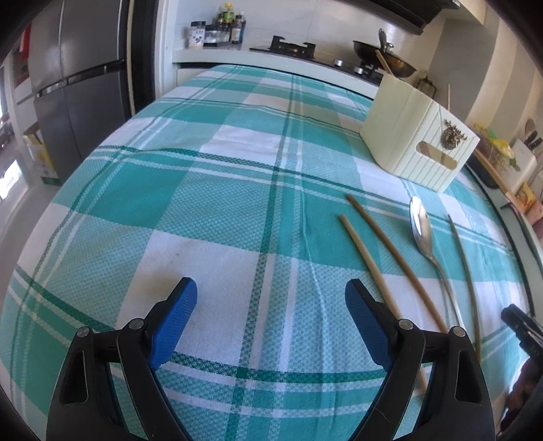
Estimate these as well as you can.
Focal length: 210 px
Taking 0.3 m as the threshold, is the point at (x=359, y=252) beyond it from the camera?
no
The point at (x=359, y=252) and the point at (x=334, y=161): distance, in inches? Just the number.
4.9
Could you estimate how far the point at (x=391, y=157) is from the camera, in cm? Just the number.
24.0
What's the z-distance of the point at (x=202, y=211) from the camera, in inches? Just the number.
6.1
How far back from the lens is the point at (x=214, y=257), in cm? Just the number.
13.3
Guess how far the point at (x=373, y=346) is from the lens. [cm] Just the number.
7.2
